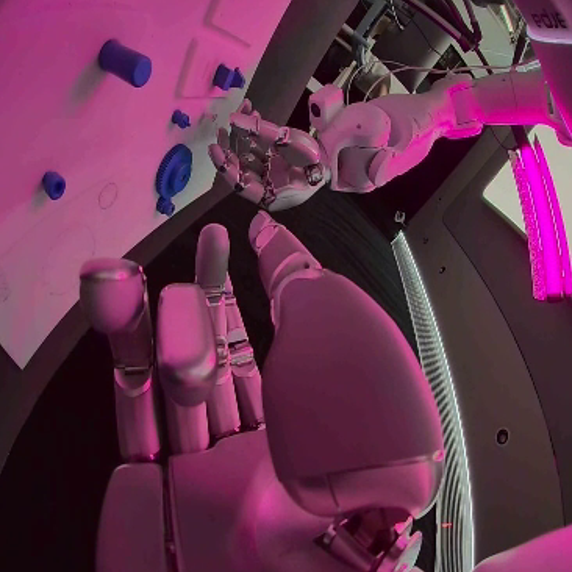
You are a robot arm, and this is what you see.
Who is nearer to the camera, pixel (435, 374) or pixel (414, 222)?
[a] pixel (435, 374)
[b] pixel (414, 222)
a
what is distance of pixel (422, 213) to the camera
[a] 8.4 feet
[b] 14.4 feet
a
For the log: distance between pixel (414, 222) and pixel (432, 186)?
[a] 0.3 feet
[b] 0.8 feet
[c] 1.6 feet
[d] 3.6 feet
c
Could you estimate how far pixel (421, 266) is from the camera?
[a] 13.0 feet
[b] 7.4 feet
b
How much extra distance from the camera does pixel (432, 186) have compared with pixel (266, 103)?
[a] 6.7 feet
[b] 14.0 feet
a
